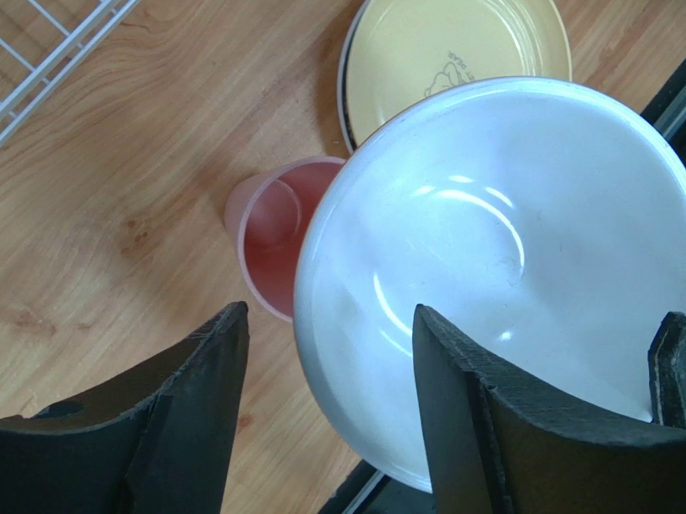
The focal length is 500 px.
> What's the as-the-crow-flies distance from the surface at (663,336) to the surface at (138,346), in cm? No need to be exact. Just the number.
32
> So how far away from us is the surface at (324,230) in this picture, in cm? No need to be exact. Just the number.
13
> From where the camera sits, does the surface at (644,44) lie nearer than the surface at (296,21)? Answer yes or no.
No.
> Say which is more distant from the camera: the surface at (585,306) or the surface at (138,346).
surface at (138,346)
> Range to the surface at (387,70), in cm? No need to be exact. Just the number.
37
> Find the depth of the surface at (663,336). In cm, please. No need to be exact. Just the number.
13
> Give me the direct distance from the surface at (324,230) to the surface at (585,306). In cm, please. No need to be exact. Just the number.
9
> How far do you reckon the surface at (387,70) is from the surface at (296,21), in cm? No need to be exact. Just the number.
7
